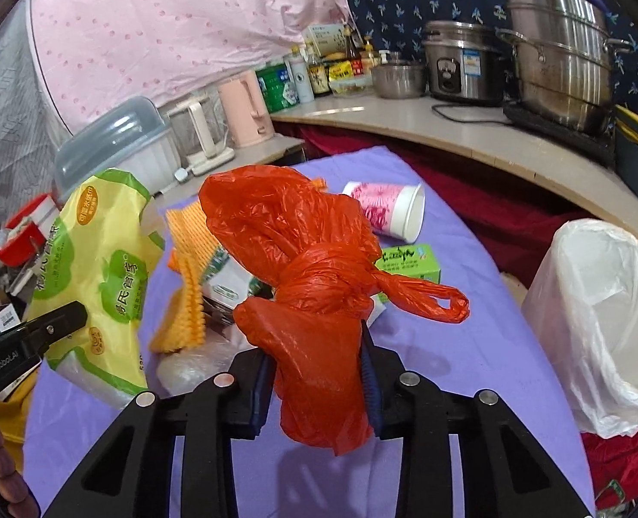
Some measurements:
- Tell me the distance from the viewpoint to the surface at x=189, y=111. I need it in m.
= 0.600
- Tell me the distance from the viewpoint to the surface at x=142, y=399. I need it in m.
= 0.060
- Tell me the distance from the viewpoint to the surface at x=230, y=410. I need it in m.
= 0.067
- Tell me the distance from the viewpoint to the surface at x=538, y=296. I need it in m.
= 0.213
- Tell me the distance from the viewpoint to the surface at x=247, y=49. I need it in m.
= 0.761
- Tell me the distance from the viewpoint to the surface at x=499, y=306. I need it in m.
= 0.202
